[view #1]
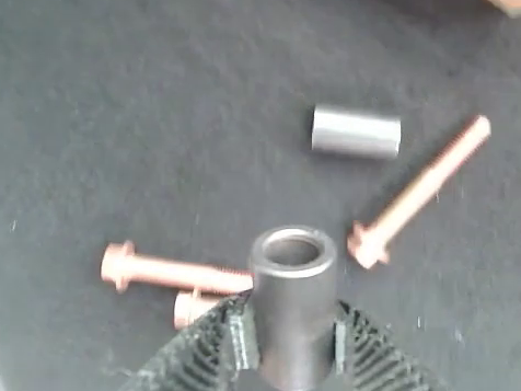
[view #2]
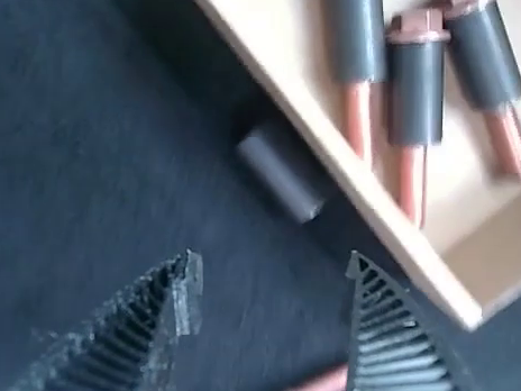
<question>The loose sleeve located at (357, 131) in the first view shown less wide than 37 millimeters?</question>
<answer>yes</answer>
